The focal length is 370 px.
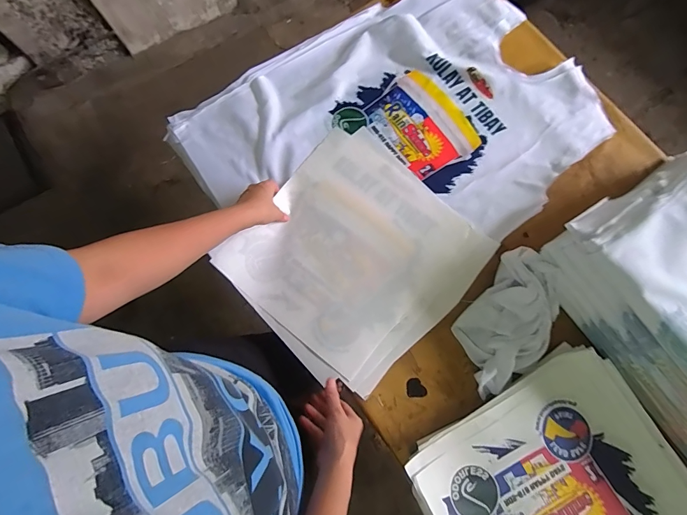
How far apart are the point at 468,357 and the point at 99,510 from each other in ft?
1.799

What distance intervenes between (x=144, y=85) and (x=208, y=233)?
147.0cm

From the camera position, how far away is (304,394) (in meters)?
0.611

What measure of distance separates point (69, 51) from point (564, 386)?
195.8 cm

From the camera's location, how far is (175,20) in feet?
5.064

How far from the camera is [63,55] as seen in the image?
4.773ft

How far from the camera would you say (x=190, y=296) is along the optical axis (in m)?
1.378

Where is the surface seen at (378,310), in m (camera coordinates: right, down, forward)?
(0.059, 0.089, 0.625)

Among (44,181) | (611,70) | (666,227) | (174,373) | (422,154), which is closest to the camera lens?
(174,373)

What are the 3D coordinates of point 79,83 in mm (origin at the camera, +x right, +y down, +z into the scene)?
(-1107, -731, 1547)

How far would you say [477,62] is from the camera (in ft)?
2.454

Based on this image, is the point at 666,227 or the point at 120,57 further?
the point at 120,57

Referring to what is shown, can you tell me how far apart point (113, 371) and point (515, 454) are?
557 mm

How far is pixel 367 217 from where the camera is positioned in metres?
0.670

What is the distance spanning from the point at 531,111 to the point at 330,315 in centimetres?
55.7

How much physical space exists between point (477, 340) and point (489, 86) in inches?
19.52

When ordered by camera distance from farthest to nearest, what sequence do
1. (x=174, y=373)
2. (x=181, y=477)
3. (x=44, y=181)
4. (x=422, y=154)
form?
(x=44, y=181), (x=422, y=154), (x=174, y=373), (x=181, y=477)

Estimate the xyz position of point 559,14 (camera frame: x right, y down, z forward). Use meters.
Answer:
(1.042, -1.171, 1.783)

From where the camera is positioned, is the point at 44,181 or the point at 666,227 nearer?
the point at 666,227

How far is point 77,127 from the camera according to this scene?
4.996 ft

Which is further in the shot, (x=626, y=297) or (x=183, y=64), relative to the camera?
(x=183, y=64)

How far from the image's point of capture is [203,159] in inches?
27.22

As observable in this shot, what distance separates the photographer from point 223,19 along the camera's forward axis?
1.648 metres
